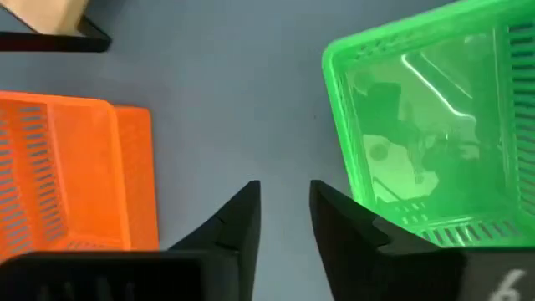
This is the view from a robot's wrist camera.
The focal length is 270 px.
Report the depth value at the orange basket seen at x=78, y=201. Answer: about 238 millimeters
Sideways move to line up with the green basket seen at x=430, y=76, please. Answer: 90 millimeters right
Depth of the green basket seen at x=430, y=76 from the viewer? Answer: about 165 millimeters
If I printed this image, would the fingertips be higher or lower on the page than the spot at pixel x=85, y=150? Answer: lower
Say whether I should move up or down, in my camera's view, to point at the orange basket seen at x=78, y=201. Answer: down
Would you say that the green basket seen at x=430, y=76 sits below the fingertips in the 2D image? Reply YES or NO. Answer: NO
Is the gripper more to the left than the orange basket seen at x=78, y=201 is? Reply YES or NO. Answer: NO
